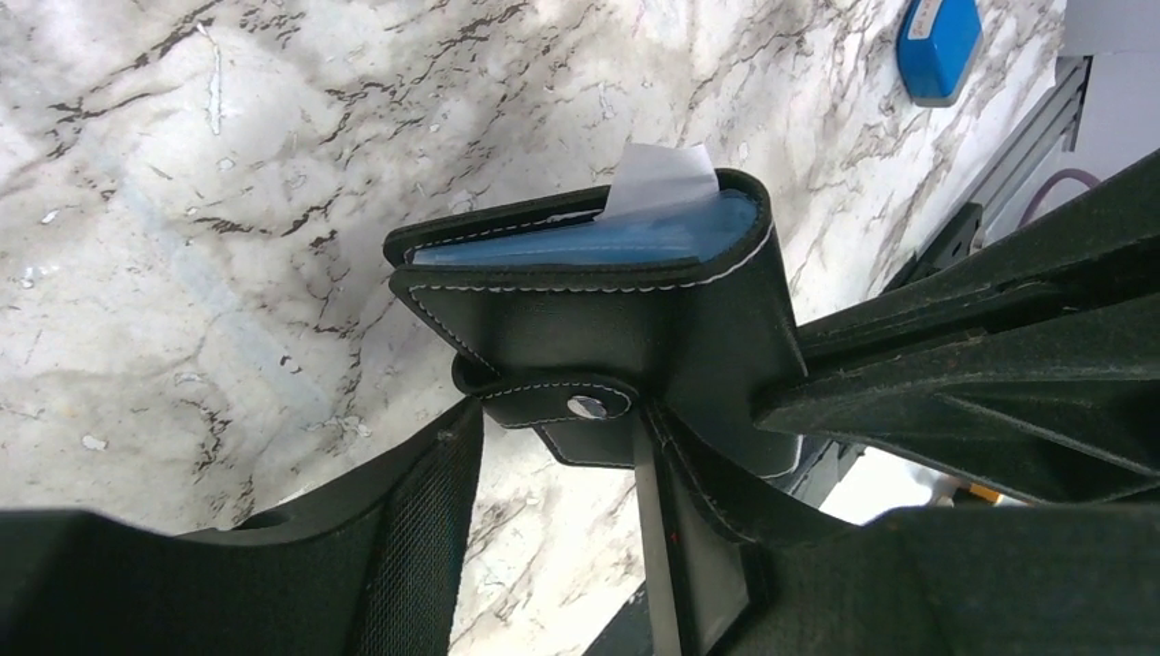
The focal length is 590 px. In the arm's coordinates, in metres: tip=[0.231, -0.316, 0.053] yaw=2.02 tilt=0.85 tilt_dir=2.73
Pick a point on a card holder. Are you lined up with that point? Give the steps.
Card holder: at (582, 338)
Going straight down, the gripper lands at: (556, 409)
Offset right in the picture ≈ -0.012 m (as if seen from straight overhead; perspective puts the point's pixel right of the landing spot)
Offset up in the picture ≈ 0.029 m
Picture right, in the arm's axes = (cos(yaw), sin(yaw)) = (cos(2.02), sin(2.02)) = (-0.434, 0.901)
Picture up, in the arm's axes = (-sin(yaw), cos(yaw)) = (-0.901, -0.434)
Move = offset right × picture right + offset up × picture up = -0.012 × (-0.434, 0.901) + 0.029 × (-0.901, -0.434) = (-0.021, -0.023) m
Target = tip + move = (0.231, -0.316) + (-0.021, -0.023) = (0.210, -0.339) m
Length of the move = √((-0.021)² + (-0.023)²) = 0.031 m
Lined up (within 0.02 m)? 0.031 ≥ 0.02, so no
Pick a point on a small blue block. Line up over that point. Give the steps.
Small blue block: at (940, 37)
Going straight down, the gripper lands at: (556, 409)
Offset right in the picture ≈ 0.259 m
Offset up in the picture ≈ 0.105 m
Picture right, in the arm's axes = (cos(yaw), sin(yaw)) = (cos(2.02), sin(2.02)) = (-0.434, 0.901)
Picture up, in the arm's axes = (-sin(yaw), cos(yaw)) = (-0.901, -0.434)
Move = offset right × picture right + offset up × picture up = 0.259 × (-0.434, 0.901) + 0.105 × (-0.901, -0.434) = (-0.207, 0.188) m
Target = tip + move = (0.231, -0.316) + (-0.207, 0.188) = (0.024, -0.128) m
Length of the move = √((-0.207)² + 0.188²) = 0.280 m
Already lined up (within 0.02 m)? 0.280 ≥ 0.02, so no
